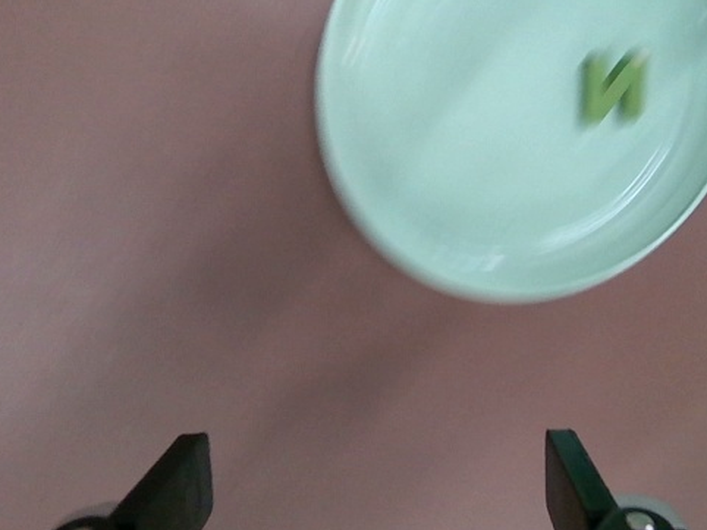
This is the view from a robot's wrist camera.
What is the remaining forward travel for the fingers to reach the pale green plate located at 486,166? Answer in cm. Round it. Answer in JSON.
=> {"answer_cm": 12}
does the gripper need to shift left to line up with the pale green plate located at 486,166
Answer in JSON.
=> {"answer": false}
